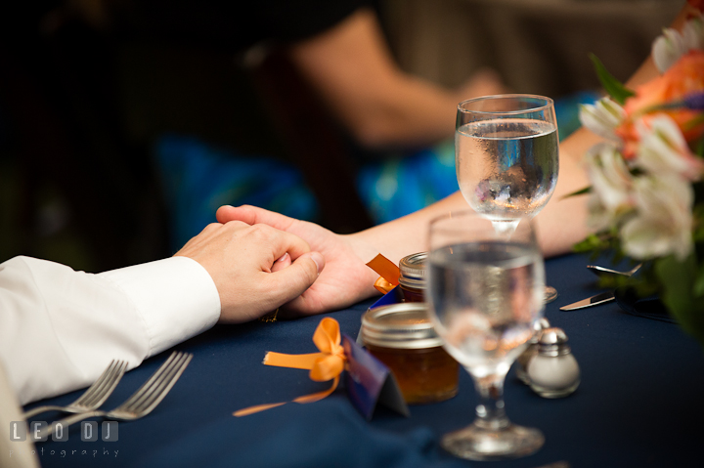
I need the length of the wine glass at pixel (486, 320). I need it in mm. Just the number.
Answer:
153
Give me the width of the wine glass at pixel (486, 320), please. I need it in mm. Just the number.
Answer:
68
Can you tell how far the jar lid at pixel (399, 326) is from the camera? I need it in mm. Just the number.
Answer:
694
